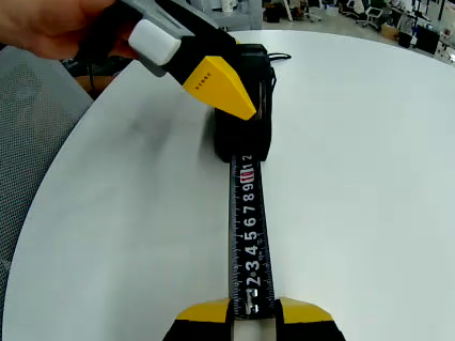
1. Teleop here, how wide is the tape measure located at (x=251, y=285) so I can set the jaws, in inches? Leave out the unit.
0.9
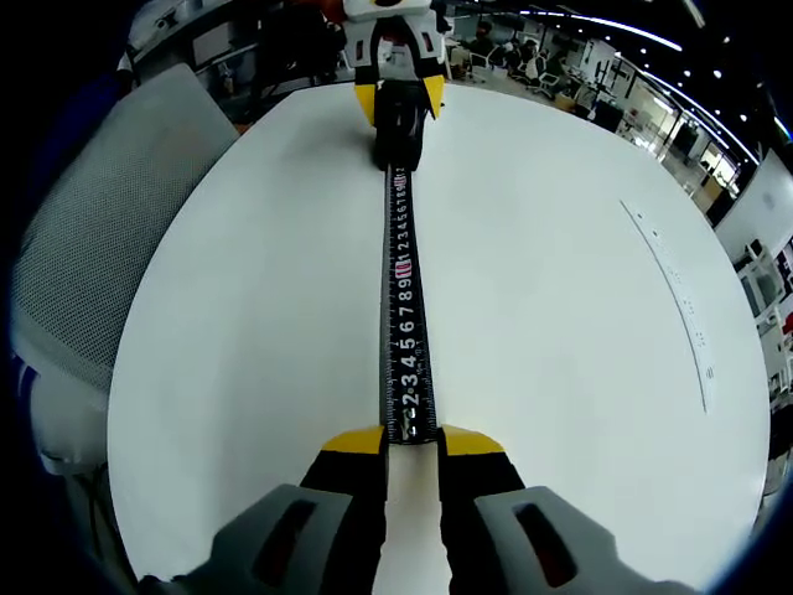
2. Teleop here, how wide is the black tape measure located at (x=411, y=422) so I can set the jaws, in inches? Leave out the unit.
0.9
